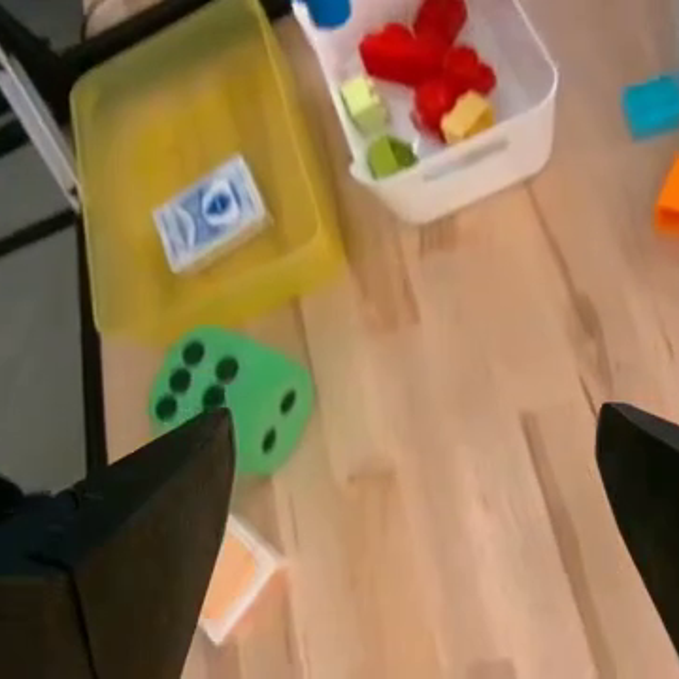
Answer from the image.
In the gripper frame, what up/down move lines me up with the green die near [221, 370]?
Down by 4.0 in.
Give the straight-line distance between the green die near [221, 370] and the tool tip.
11.7 in.
